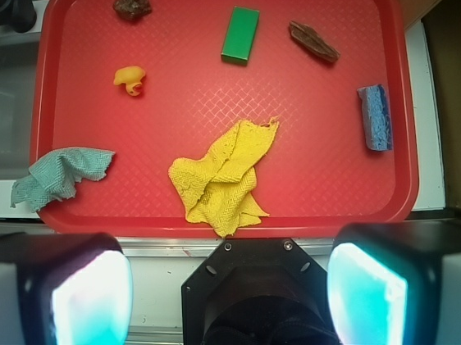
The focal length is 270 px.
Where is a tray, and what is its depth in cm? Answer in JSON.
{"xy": [60, 50], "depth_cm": 31.4}
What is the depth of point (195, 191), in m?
0.271
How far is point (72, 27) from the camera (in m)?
0.317
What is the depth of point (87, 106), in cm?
30.3
